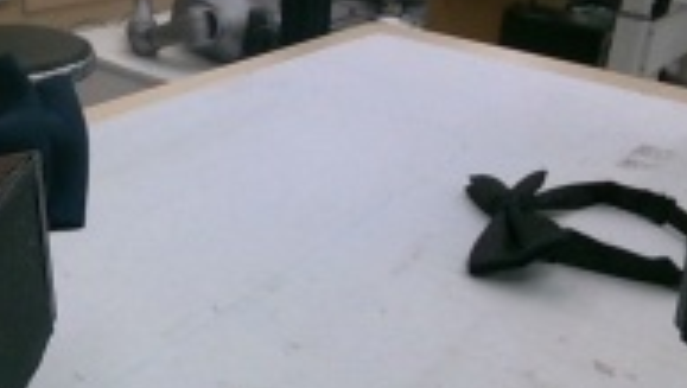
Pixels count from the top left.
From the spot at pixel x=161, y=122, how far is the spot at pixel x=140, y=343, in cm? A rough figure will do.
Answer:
23 centimeters.
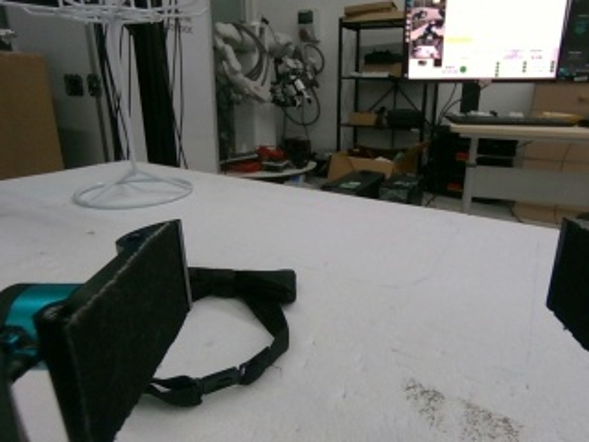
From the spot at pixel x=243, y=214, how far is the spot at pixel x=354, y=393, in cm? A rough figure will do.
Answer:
28 centimeters.
